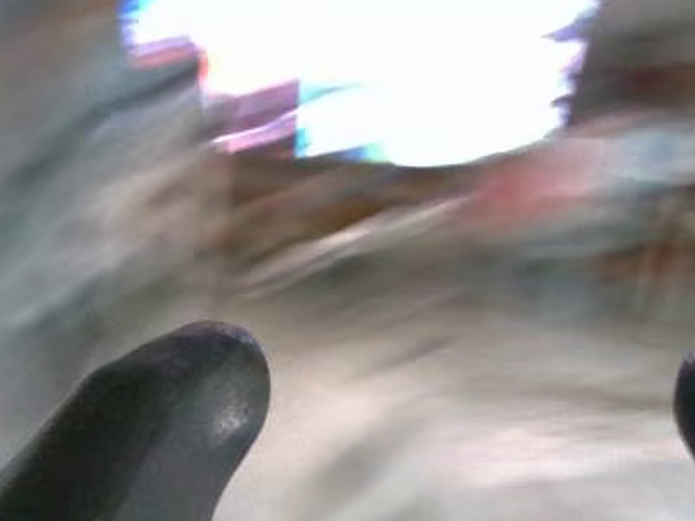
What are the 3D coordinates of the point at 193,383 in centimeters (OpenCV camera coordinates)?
(-1.8, 1.4, 8.2)

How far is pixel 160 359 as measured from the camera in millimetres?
82

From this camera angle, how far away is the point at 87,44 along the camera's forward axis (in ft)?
3.406

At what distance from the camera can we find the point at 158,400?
0.075 m

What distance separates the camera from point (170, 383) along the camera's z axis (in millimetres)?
79

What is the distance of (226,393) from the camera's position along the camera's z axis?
8.8 cm

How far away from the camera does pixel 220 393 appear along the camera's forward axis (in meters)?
0.087

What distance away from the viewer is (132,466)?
6.6cm

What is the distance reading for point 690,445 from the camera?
9.5 centimetres

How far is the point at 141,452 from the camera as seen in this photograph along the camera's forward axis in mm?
68
